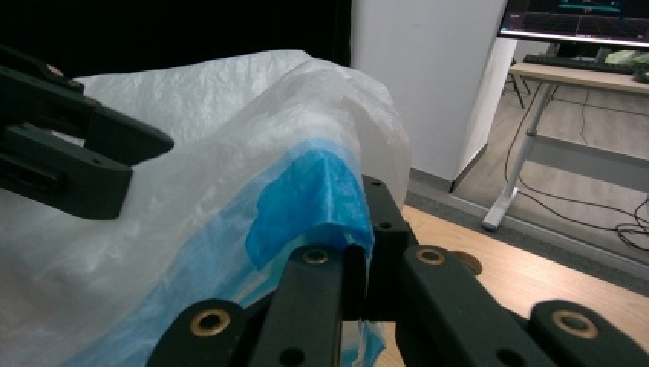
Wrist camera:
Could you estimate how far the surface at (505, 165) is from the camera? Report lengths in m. Roughly 2.16 m from the viewpoint.
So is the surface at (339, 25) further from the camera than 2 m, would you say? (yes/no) no
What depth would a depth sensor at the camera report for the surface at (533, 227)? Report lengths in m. I'd estimate 1.58 m.
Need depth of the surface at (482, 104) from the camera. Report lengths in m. 1.80 m from the camera.
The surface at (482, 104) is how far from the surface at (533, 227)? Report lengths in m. Around 0.69 m, point to point.
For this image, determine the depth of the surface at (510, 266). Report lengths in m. Somewhere near 0.44 m.
